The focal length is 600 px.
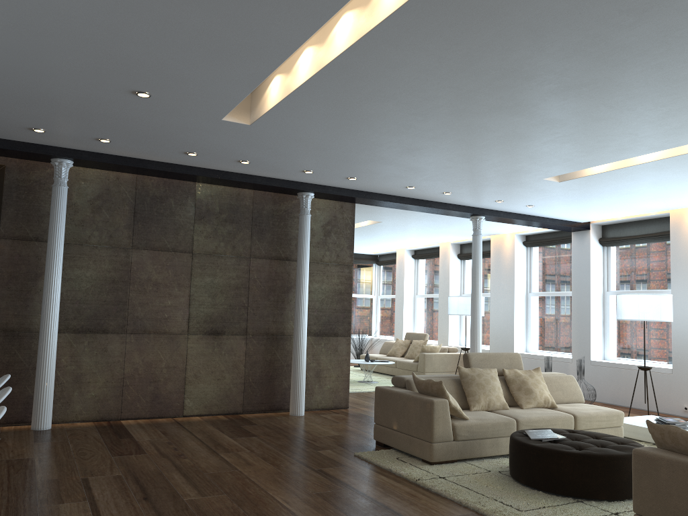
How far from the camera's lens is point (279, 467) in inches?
200

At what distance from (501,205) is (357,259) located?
7.96 m

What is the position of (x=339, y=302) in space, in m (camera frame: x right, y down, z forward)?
(-0.06, 0.63, 8.34)

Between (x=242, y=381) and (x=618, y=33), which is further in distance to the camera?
(x=242, y=381)

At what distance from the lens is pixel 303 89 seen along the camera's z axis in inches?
177

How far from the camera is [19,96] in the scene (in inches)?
191

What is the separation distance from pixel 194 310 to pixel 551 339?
6991 mm

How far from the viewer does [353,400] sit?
9164 millimetres

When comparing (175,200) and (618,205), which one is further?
(618,205)

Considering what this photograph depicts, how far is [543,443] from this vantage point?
15.5ft

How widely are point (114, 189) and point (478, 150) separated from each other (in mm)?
4204

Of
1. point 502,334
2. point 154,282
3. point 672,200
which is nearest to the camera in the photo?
point 154,282

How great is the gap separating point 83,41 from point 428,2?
220 centimetres

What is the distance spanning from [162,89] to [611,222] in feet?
26.3

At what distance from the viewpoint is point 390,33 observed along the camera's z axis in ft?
11.7

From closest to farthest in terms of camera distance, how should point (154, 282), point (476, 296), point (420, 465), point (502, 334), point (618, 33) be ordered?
1. point (618, 33)
2. point (420, 465)
3. point (154, 282)
4. point (476, 296)
5. point (502, 334)

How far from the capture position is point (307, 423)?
23.3 ft

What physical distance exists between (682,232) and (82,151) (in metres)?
8.20

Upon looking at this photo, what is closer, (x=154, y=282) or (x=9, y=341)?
(x=9, y=341)

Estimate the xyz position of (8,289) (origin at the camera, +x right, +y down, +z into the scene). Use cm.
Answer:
(-363, 34, 645)

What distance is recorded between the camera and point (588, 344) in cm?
1010

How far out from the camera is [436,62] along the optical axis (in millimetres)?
3944

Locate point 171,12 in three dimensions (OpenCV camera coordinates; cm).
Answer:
(-98, -140, 339)
